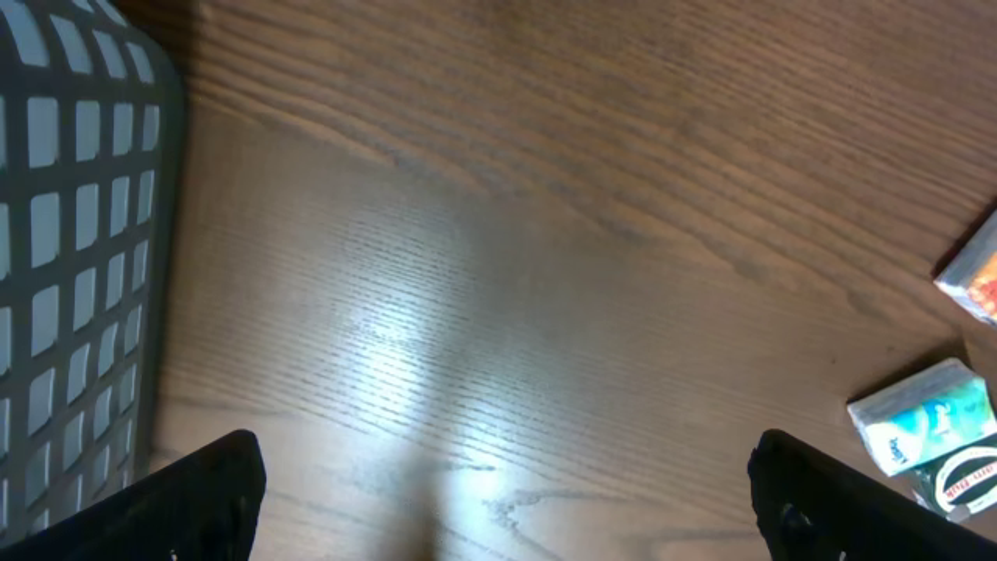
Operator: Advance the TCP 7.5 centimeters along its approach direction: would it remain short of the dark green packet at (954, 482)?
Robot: Yes.
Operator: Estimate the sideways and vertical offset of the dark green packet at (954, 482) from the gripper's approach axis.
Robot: 31.4 centimeters right, 20.5 centimeters down.
